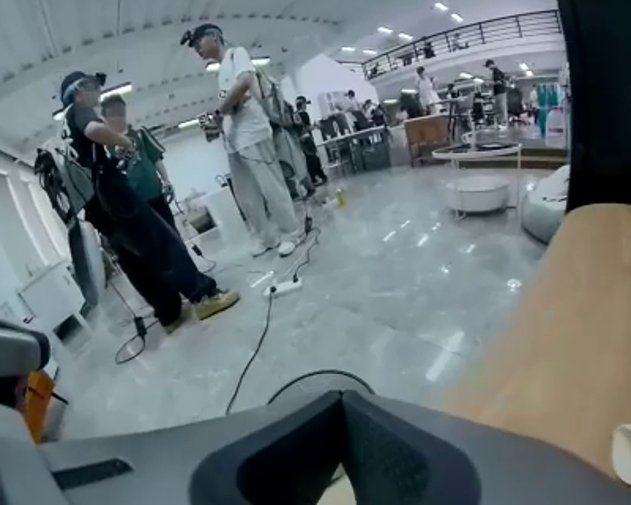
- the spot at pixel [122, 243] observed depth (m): 1.13
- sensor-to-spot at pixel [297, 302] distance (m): 1.20
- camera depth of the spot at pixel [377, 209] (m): 2.17
